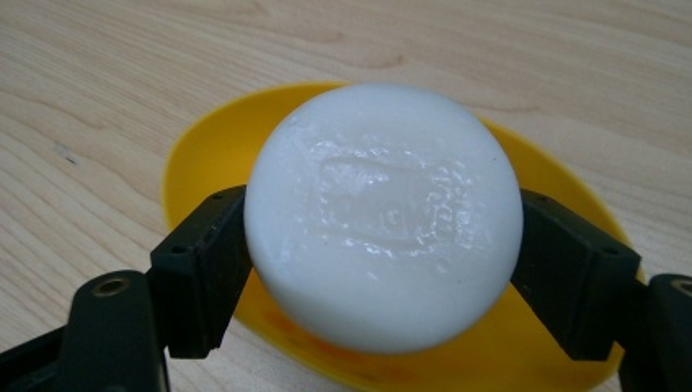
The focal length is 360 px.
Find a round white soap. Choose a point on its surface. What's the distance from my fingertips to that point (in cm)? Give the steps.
Where the fingertips would meet: at (373, 216), depth: about 11.2 cm
Round white soap: at (382, 200), depth: about 7.3 cm
Ahead = object depth - fingertip depth = 7.3 - 11.2 = -3.9 cm
Right of the fingertips: about -0.1 cm
Down from the fingertips: about -0.6 cm
Total distance = sqrt(ahead^2 + right^2 + down^2) = sqrt((-3.9)^2 + (-0.1)^2 + (-0.6)^2) = 3.9 cm
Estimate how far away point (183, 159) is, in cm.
10.5
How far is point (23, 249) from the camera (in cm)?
16.2
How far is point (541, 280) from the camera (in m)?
0.08
